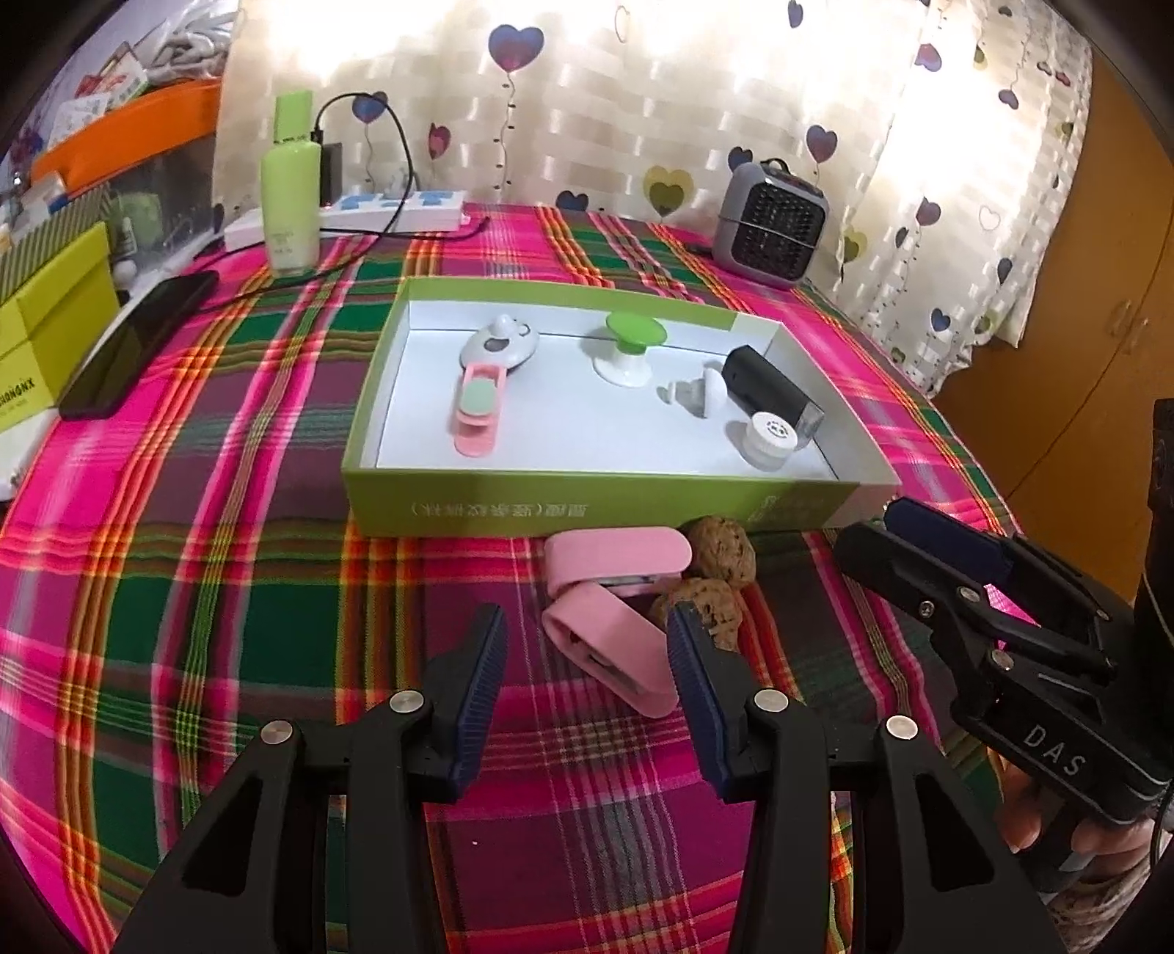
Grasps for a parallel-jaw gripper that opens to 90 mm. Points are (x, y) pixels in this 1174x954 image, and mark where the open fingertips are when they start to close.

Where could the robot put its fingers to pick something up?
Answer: [[675, 404], [729, 406]]

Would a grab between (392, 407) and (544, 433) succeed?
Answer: No

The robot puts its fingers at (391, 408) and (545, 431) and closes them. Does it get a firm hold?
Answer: No

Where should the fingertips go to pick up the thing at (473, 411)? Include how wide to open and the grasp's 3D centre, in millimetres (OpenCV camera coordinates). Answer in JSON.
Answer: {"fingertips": [[437, 413], [524, 423]], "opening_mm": 39, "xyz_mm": [-46, -35, 192]}

